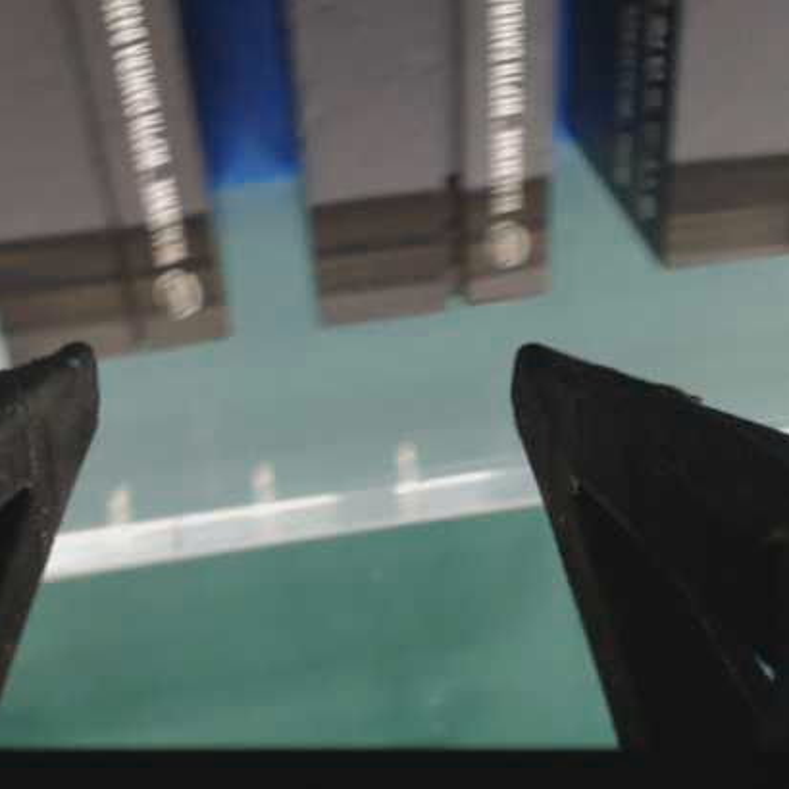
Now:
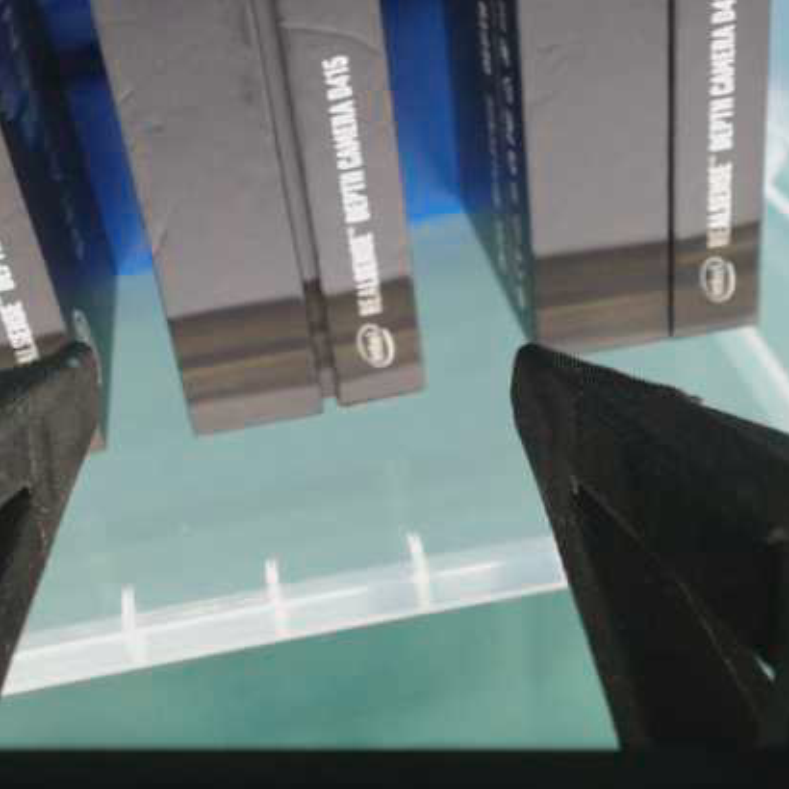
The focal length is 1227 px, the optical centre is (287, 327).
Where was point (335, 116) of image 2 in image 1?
[497, 5]
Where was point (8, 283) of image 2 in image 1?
[164, 157]
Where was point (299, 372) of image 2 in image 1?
[430, 268]
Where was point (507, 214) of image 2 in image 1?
[637, 123]
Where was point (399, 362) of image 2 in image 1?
[529, 263]
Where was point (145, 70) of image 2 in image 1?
out of view
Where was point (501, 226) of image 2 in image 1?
[627, 135]
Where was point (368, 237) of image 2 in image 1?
[518, 131]
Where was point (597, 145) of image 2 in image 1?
[747, 51]
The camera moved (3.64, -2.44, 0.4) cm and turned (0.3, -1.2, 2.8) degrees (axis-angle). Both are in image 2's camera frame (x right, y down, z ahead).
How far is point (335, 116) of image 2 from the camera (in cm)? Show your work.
Same point in image 1: (497, 5)
Lens distortion: small
Corrected for the turn = (497, 5) rotated by (-0.3, 1.2, -2.8) degrees = (507, 0)
Parallax in x = 507 − 335 = 172 px
Pixels from centre = 507 − 287 = 220 px
Depth = (focal length × move right − pixels from centre × move ahead) / parallax = (1227 × 3.64 − 220 × 0.4) / 172 = (4466.28 − 88) / 172 = 4378.28 / 172 = 25.5 cm
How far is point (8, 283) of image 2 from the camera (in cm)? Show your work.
Same point in image 1: (164, 157)
Lens distortion: small
Corrected for the turn = (164, 157) rotated by (-0.3, 1.2, -2.8) degrees = (182, 169)
Parallax in x = 182 − 8 = 174 px
Pixels from centre = 182 − 287 = -105 px
Depth = (focal length × move right − pixels from centre × move ahead) / parallax = (1227 × 3.64 − (-105) × 0.4) / 174 = (4466.28 − (-42)) / 174 = 4508.28 / 174 = 25.9 cm
